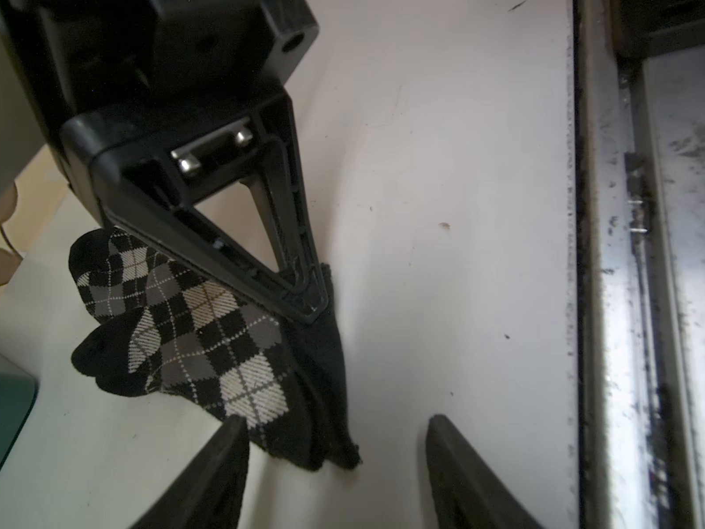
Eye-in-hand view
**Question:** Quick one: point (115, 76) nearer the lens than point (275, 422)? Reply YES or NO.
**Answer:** YES.

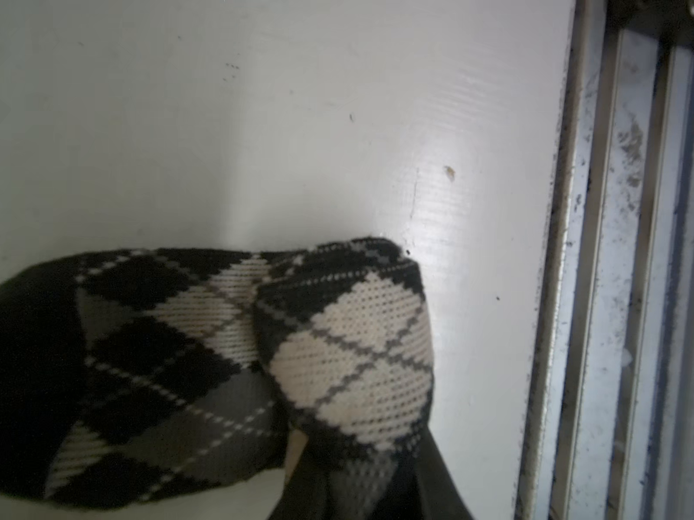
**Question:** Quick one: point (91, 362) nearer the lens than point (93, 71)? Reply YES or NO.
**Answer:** YES.

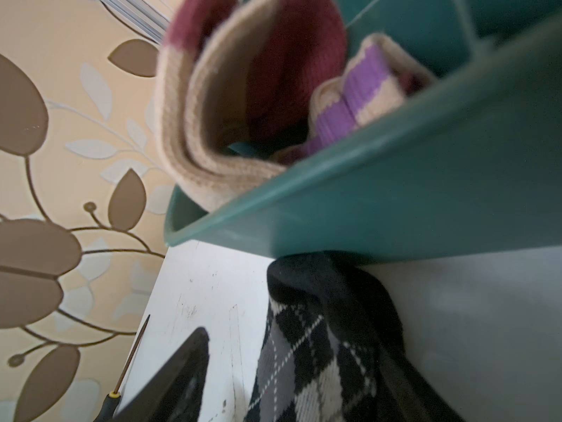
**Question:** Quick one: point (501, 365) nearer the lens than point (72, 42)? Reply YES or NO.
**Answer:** YES.

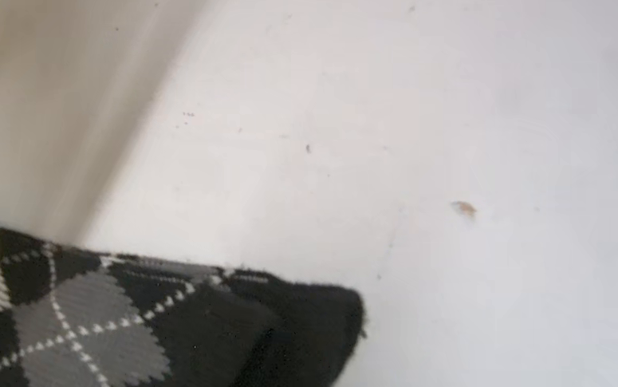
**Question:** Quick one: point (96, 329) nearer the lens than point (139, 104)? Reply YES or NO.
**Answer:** YES.

